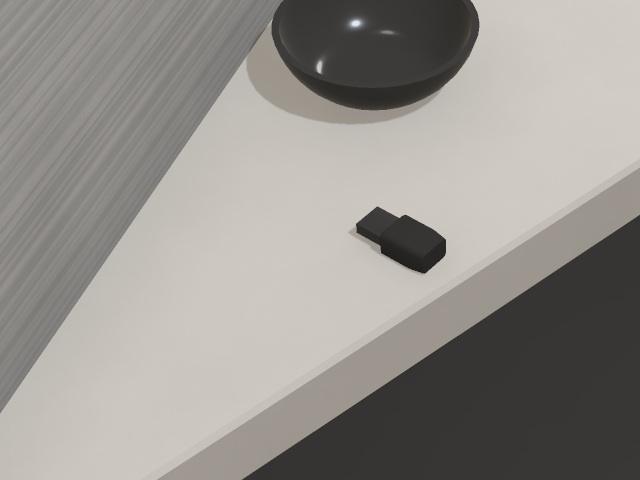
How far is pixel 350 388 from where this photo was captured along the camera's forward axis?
0.547 metres

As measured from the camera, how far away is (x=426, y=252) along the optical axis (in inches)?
21.79

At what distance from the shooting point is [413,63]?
0.641 meters

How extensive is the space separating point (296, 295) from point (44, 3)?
136 mm

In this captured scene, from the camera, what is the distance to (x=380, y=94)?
23.52 inches

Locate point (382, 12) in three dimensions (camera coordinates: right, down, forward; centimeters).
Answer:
(2.5, -9.3, 65.5)

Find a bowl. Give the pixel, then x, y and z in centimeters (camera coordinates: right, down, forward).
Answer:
(375, 47), at (2.2, -7.8, 65.0)

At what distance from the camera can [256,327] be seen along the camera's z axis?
1.784 feet

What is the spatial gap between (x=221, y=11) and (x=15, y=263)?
6.26 inches

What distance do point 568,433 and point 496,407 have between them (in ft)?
0.255

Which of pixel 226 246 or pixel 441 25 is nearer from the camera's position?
pixel 226 246

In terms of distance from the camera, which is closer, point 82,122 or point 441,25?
point 82,122

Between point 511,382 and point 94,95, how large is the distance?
3.839ft

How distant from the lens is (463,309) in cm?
56.9

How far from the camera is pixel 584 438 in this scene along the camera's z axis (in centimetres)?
159.7

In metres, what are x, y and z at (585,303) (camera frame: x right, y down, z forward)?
(0.286, 0.068, 1.733)

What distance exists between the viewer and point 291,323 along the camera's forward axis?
0.545 m
